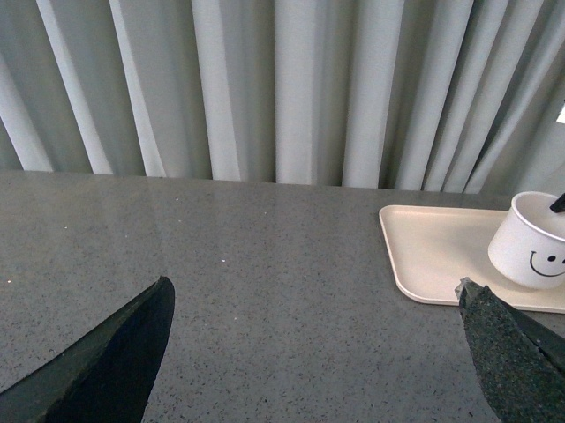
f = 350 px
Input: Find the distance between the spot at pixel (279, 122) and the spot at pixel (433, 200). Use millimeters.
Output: around 322 millimeters
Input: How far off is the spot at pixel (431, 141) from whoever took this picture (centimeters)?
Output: around 63.1 centimeters
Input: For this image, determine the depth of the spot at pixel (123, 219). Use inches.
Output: around 23.1 inches
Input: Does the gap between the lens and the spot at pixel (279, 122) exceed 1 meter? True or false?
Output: false
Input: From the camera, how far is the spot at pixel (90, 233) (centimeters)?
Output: around 55.1 centimeters
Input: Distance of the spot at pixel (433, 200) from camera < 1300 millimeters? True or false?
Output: true
